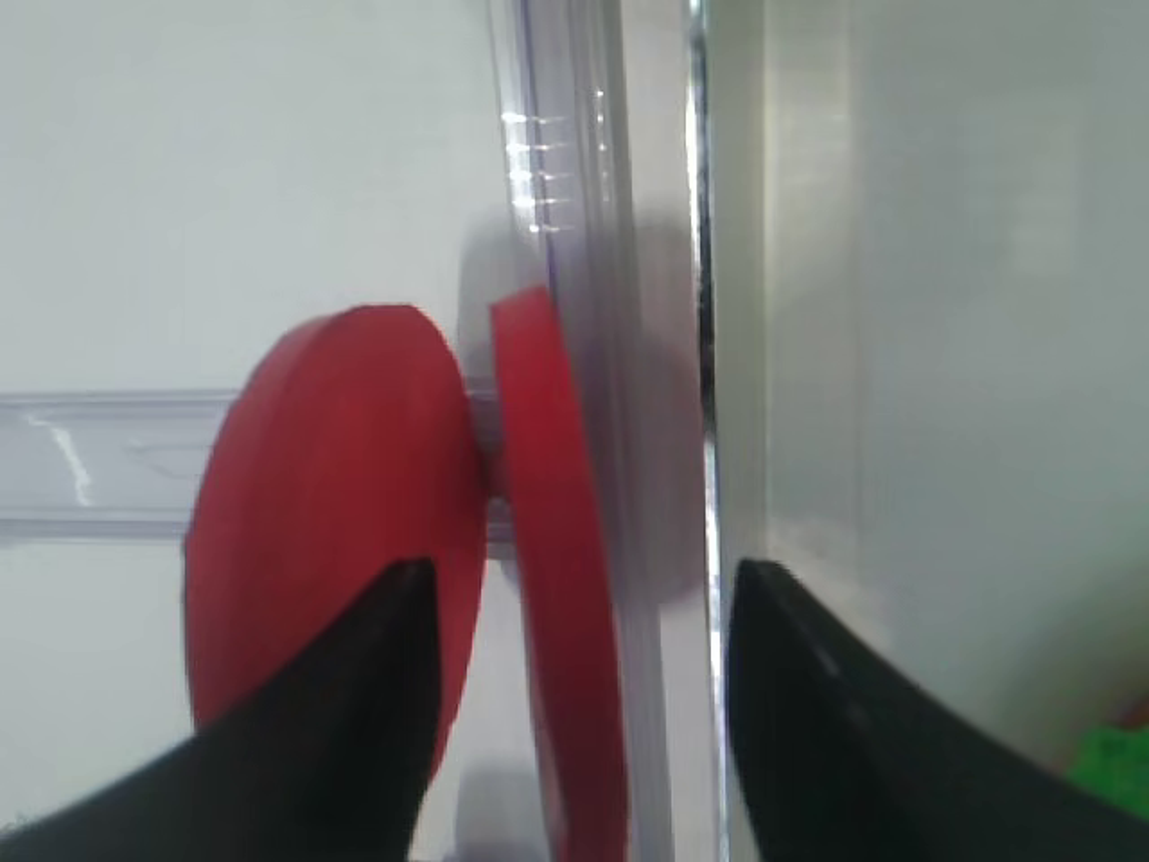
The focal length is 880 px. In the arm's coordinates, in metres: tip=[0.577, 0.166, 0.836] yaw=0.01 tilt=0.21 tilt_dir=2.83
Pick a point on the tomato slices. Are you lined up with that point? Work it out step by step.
Tomato slices: at (537, 591)
Going straight down, the gripper lands at: (583, 593)
Offset right in the image ~ -0.001 m
Offset up in the image ~ 0.012 m
Image right, in the arm's axes = (cos(yaw), sin(yaw)) = (cos(0.01), sin(0.01)) = (1.000, 0.010)
Image up, in the arm's axes = (-sin(yaw), cos(yaw)) = (-0.010, 1.000)
Move = offset right * image right + offset up * image up = -0.001 * (1.000, 0.010) + 0.012 * (-0.010, 1.000) = (-0.001, 0.012) m
Goal = tip + move = (0.577, 0.166) + (-0.001, 0.012) = (0.576, 0.178) m
Length of the move = sqrt((-0.001)**2 + 0.012**2) = 0.012 m
Lined up (within 0.02 m)? 0.012 < 0.02, so yes
